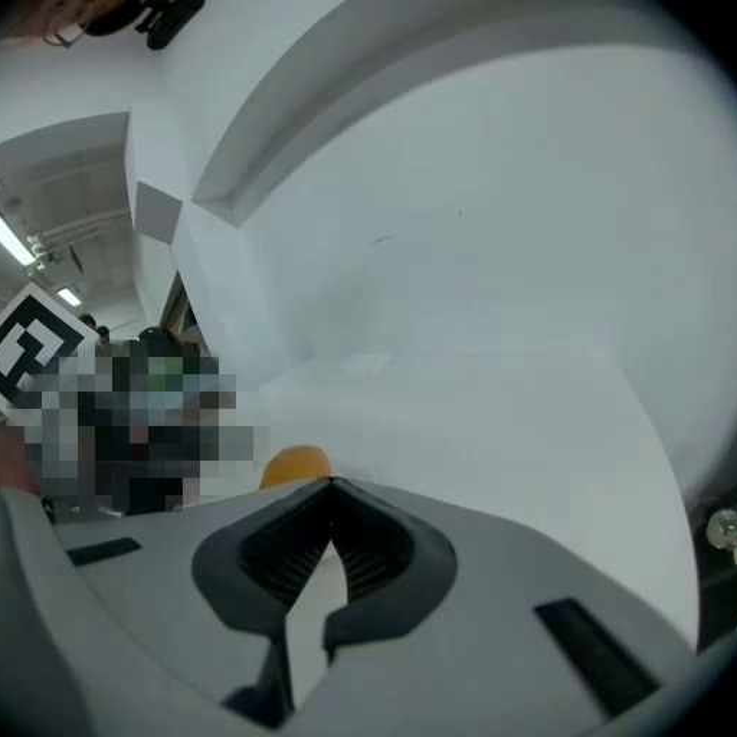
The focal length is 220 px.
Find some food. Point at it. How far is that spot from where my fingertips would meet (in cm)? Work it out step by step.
Where the fingertips would meet: at (325, 471), depth ≈ 10.7 cm
Food: at (295, 462), depth ≈ 20.2 cm
Forward = object depth − fingertip depth = 20.2 − 10.7 = 9.5 cm
Right of the fingertips ≈ -3.6 cm
Down from the fingertips ≈ 3.9 cm
Straight-line distance = √(forward² + right² + down²) = √(9.5² + (-3.6)² + 3.9²) = 10.9 cm
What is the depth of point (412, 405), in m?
0.345
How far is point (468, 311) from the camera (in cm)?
39.2
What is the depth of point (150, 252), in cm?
167.4
